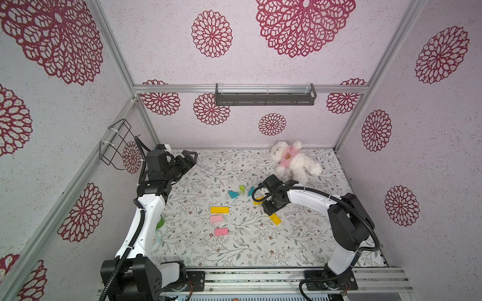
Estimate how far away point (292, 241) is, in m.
0.861
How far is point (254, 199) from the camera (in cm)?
79.0
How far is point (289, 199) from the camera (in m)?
0.666
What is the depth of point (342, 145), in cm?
122.1
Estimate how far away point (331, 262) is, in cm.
64.9
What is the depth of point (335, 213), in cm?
48.1
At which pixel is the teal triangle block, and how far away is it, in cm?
(233, 195), 102.2 cm
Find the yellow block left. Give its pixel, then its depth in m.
(215, 210), 0.955 m
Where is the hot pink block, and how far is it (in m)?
(224, 232), 0.880 m
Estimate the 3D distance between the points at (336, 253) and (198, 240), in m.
0.567
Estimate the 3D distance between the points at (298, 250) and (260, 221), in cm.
21.2
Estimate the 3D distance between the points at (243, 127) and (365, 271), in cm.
93.2
